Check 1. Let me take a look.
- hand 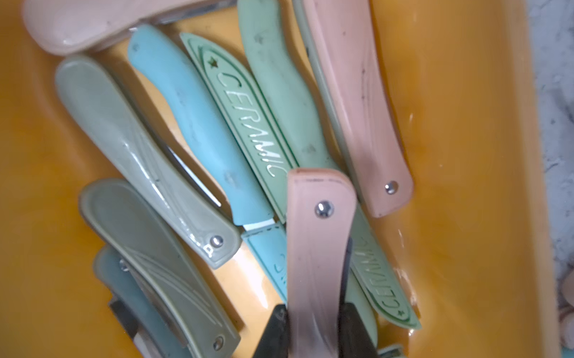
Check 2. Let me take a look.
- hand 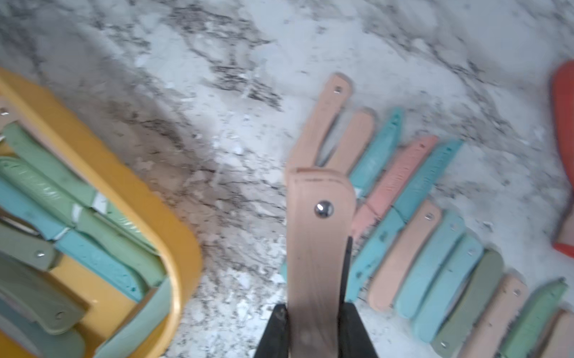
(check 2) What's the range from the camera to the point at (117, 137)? 0.216 m
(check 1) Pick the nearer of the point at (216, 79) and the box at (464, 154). the box at (464, 154)
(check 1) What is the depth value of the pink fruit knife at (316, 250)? 0.076 m
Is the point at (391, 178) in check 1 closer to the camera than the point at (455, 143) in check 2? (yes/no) yes
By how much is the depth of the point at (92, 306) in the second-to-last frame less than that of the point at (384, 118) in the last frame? 0.101 m
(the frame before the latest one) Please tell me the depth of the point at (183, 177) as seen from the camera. 0.112 m
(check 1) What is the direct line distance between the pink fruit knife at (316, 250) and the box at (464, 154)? 0.059 m
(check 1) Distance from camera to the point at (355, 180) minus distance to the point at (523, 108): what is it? 0.046 m
